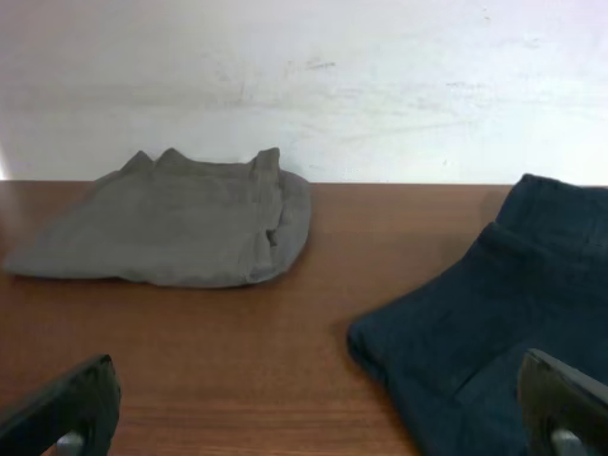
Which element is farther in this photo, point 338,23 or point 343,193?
point 343,193

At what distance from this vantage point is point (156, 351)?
335 mm

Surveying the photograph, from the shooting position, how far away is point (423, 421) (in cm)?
26.8

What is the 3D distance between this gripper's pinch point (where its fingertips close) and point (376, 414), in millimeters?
211

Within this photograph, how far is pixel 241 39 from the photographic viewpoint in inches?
21.41

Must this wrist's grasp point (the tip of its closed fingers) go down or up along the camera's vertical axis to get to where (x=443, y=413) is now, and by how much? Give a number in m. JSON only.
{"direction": "down", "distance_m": 0.092}

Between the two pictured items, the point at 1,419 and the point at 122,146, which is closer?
the point at 1,419

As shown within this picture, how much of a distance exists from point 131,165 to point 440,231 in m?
0.454

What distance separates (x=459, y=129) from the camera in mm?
578

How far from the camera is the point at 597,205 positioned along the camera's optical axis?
47.4 centimetres

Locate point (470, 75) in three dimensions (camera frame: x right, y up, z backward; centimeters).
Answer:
(22.4, 20.5, -54.1)

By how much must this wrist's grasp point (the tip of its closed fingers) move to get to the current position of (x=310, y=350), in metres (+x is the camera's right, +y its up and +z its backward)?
(0.003, -0.065, -0.237)

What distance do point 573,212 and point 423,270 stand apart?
0.690 feet

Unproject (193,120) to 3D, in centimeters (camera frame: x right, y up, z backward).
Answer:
(-16.0, 15.5, -60.3)

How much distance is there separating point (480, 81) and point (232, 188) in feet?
1.188

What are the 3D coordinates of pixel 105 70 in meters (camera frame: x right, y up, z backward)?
(-0.274, 0.219, -0.579)

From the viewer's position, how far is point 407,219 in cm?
52.2

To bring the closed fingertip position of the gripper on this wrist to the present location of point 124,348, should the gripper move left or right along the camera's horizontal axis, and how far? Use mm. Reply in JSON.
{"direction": "left", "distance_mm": 149}

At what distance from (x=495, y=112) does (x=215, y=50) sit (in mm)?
393

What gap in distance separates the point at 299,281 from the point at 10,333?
0.255m

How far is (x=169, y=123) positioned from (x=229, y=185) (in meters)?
0.152

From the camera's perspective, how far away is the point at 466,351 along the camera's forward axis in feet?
1.055

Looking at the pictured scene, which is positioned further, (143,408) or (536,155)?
(536,155)

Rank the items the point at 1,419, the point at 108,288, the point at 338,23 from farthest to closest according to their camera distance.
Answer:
the point at 338,23 > the point at 108,288 > the point at 1,419

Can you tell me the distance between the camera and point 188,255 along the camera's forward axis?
16.37 inches

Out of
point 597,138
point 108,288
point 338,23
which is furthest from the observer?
point 597,138

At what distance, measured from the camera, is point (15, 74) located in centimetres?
59.1
